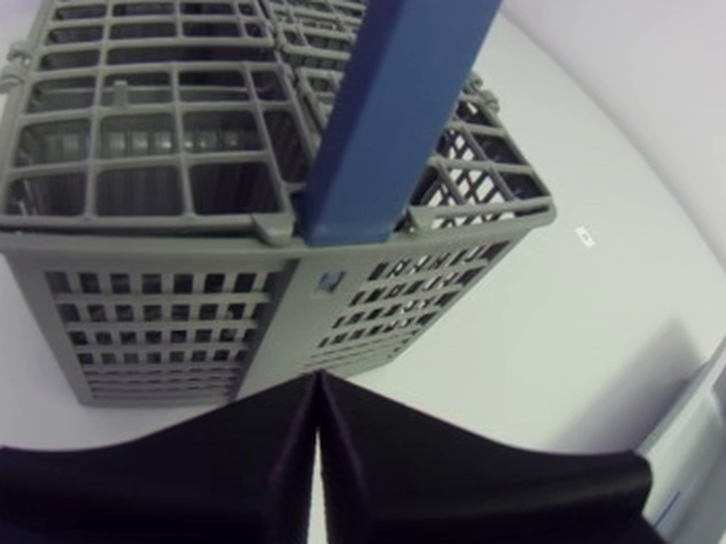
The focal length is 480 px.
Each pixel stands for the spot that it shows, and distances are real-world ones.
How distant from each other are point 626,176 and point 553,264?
232mm

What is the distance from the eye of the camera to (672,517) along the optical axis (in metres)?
0.23

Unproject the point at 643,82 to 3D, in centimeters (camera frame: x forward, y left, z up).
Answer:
(50.1, -36.6, 23.7)

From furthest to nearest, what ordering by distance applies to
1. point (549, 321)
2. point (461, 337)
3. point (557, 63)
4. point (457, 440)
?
point (557, 63) > point (549, 321) > point (461, 337) > point (457, 440)

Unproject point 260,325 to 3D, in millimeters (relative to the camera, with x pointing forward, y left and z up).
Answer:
(131, 29, -15)

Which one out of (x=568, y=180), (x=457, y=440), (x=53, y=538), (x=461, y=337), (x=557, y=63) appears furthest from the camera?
(x=557, y=63)

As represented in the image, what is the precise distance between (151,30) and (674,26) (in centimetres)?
59.4

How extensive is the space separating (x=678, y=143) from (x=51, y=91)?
62.8 cm

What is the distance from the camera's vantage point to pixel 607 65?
1.752 feet

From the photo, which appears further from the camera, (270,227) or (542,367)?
(542,367)

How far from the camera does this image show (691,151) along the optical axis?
476mm

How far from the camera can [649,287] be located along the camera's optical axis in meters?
0.36

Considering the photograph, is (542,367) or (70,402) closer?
(70,402)

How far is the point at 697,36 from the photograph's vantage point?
0.42m

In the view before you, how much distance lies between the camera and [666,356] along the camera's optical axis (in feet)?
1.05

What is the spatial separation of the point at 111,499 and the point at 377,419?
0.04 m

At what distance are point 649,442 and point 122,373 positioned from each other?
0.24 m

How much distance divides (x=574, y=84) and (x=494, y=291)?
436 mm

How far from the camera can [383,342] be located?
183mm

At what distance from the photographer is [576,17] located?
0.55m

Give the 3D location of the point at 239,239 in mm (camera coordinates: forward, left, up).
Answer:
(100, 27, 7)

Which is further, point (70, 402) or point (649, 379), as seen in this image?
point (649, 379)

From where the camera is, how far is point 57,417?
15.4 centimetres
